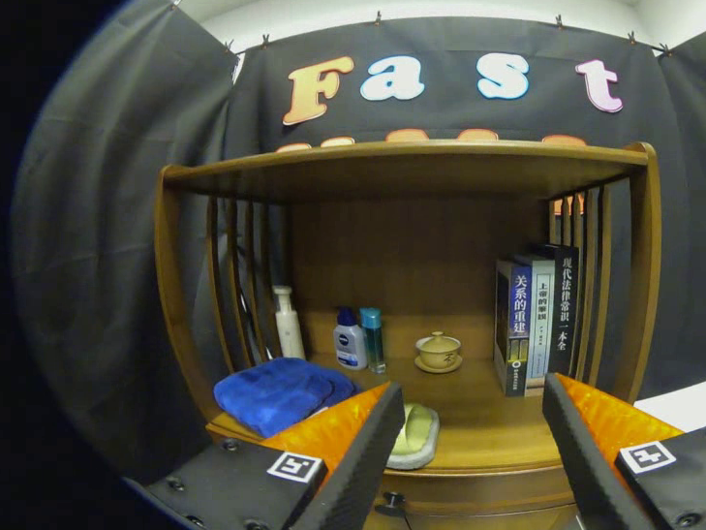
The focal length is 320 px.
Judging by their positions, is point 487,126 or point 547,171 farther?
point 487,126

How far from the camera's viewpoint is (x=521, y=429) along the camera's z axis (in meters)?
0.336

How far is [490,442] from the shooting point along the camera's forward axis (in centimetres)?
32.6

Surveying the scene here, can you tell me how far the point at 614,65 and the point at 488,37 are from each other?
1.688 feet

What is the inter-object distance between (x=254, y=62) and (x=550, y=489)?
1.749 meters

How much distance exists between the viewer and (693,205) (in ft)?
2.011

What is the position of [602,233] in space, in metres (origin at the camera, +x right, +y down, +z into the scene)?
(0.298, -0.044, 0.296)

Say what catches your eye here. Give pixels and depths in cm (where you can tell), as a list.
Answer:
- wooden cabinet (421, 176)
- small dark knob (392, 503)
- light dish (416, 433): 33.9 cm
- white-and-blue bottle (350, 339): 60.8 cm
- white pump bottle (287, 322): 62.7 cm
- saucer (439, 368): 55.9 cm

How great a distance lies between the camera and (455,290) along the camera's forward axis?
61.6cm

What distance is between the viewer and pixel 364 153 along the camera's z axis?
0.274m

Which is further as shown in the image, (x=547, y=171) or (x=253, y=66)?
(x=253, y=66)

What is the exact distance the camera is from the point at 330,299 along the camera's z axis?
70.2 centimetres

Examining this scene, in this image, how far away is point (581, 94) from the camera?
2.374 feet

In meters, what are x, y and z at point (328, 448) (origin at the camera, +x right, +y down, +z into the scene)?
(-0.015, 0.070, 0.092)

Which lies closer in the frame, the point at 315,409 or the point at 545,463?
the point at 545,463

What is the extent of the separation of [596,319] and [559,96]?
0.926 meters

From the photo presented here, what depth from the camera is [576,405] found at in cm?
8.9

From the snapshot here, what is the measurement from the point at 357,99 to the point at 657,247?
1.048 meters
